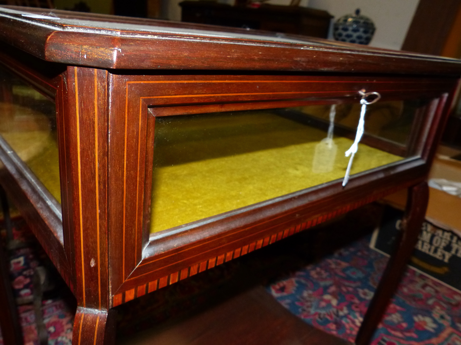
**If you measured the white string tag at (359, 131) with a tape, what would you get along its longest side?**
around 114 millimetres

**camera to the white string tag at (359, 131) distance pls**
around 659 millimetres

